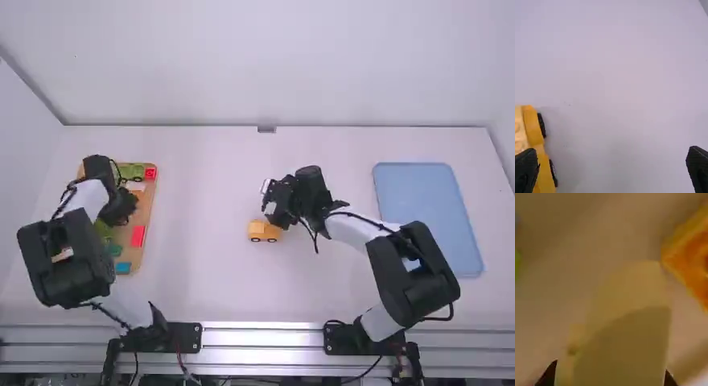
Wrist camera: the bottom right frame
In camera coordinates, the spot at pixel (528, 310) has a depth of 5 inches.
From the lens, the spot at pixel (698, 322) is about 6 inches away.
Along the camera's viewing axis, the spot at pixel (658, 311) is 2 inches out.
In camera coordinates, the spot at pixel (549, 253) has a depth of 5 inches.
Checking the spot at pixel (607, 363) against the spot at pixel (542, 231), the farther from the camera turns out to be the spot at pixel (542, 231).
